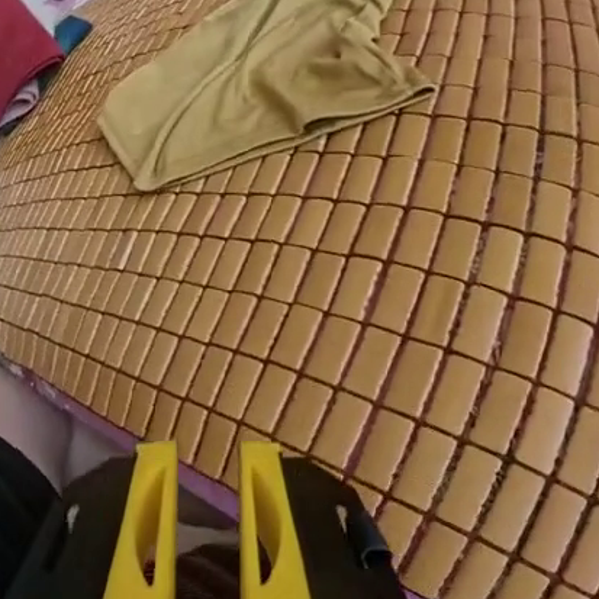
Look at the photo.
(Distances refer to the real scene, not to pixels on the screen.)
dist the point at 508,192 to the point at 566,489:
16 cm
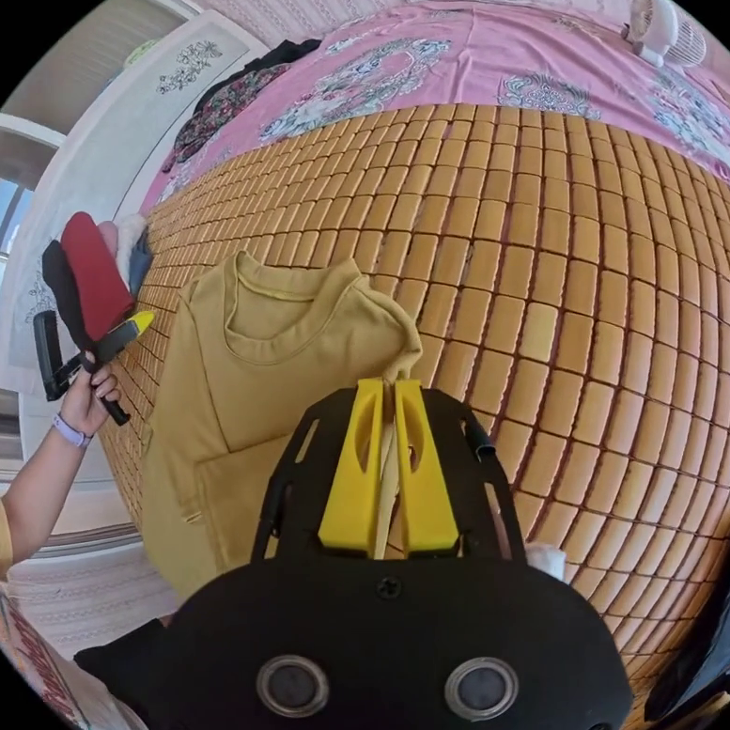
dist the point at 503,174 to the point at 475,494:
25 cm
